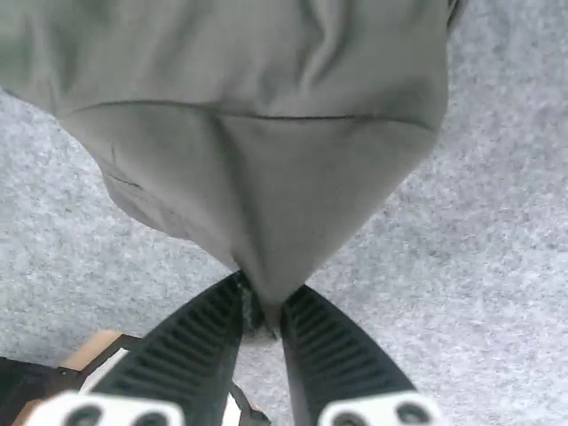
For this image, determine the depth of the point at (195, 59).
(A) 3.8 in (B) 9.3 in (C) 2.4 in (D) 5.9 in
D
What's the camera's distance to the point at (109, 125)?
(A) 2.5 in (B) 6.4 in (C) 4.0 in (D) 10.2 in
B
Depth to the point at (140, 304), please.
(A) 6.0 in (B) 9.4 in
B
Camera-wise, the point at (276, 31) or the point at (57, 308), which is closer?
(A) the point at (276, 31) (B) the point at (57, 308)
A
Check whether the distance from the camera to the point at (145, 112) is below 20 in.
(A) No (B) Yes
B
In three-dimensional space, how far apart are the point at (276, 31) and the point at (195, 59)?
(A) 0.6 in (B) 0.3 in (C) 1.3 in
C
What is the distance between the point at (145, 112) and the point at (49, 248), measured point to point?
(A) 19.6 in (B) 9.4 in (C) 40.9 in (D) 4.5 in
D
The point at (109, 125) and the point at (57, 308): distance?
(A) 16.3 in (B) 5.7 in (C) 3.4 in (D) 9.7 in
B
